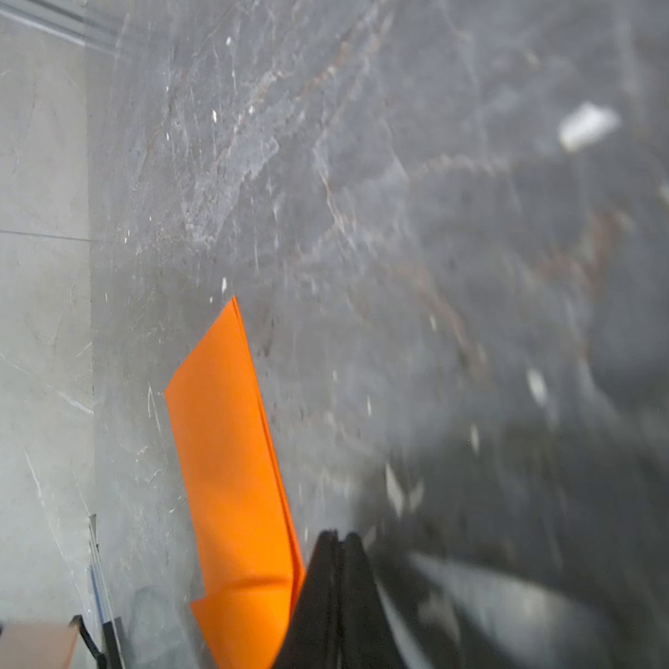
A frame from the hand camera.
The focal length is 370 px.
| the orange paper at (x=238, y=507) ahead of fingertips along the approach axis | 4.8 centimetres |
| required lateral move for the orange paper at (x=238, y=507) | Left |
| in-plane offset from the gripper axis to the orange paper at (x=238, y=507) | Left 4.1 centimetres and down 4.3 centimetres |
